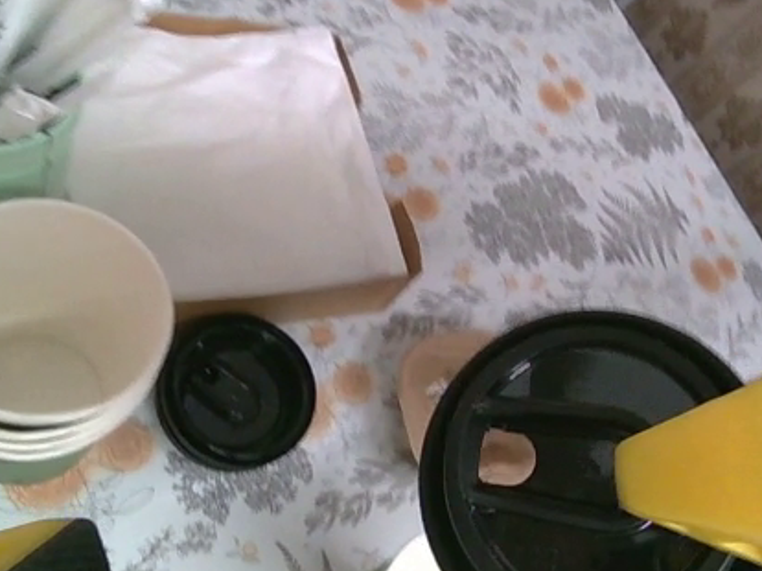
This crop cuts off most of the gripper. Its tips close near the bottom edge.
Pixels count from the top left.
left or right for the round black lid at [591, 492] right
Please report the distance between the lens and the round black lid at [591, 492]. [metres] Round it. 0.17
